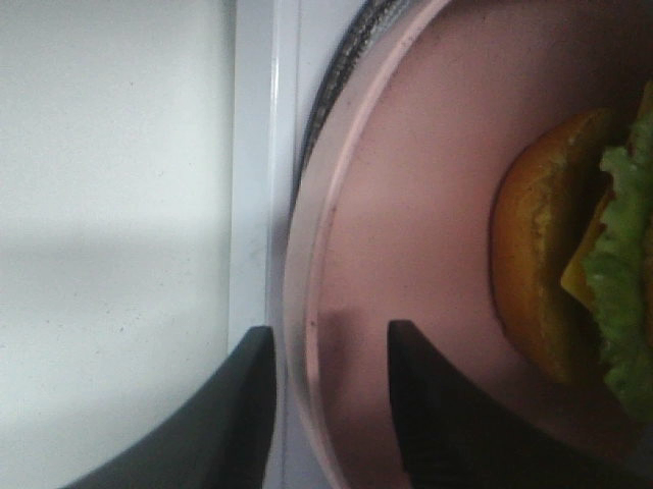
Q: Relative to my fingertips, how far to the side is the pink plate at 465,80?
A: About 4.1 cm right.
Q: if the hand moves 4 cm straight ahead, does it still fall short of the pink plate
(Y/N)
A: Y
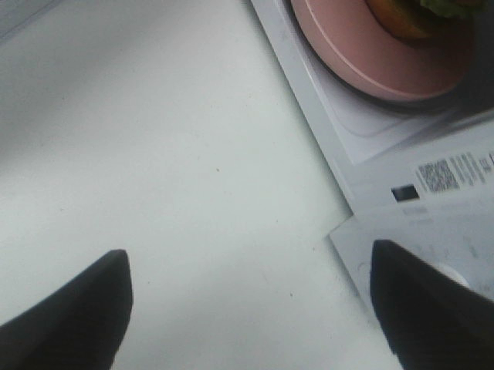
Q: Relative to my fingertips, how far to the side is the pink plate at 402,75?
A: About 13.0 cm right.
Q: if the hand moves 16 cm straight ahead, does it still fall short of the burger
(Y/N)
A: Y
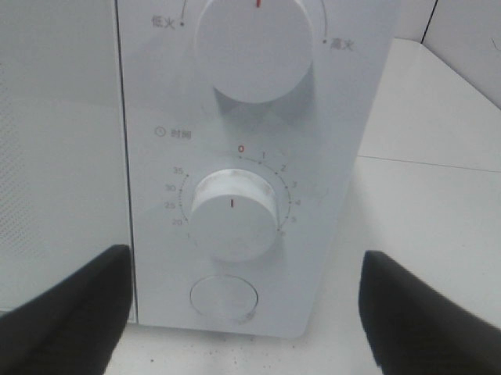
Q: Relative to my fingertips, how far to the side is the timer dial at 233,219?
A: About 1.1 cm left.
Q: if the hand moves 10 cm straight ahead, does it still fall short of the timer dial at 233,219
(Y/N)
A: N
